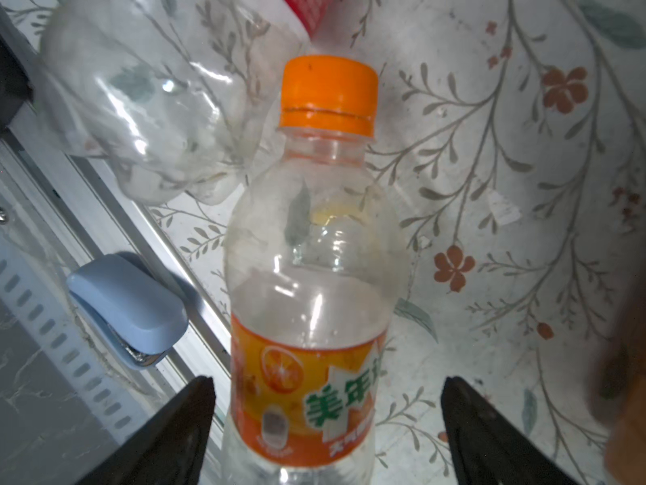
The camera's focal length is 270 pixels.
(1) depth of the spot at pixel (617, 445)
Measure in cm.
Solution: approximately 11.9 centimetres
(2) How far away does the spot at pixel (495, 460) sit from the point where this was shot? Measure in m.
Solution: approximately 0.070 metres
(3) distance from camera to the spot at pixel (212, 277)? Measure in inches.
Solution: approximately 5.8 inches
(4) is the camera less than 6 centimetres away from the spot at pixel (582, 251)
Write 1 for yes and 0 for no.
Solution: 0
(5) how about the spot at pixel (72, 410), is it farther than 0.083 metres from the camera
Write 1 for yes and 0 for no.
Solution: 1
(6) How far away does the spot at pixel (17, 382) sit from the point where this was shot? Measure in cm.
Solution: approximately 19.8 centimetres
